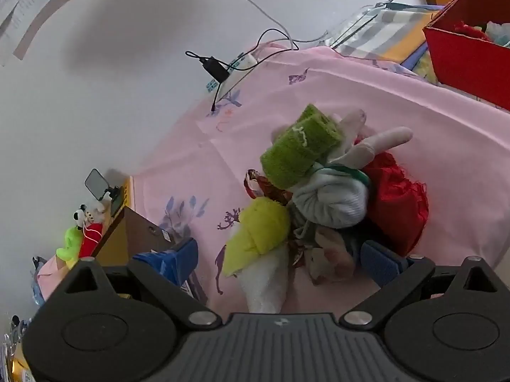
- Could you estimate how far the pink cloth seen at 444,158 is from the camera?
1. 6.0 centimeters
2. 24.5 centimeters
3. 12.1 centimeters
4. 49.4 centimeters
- 2.
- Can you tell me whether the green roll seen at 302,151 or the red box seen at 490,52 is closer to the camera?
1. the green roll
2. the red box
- 1.
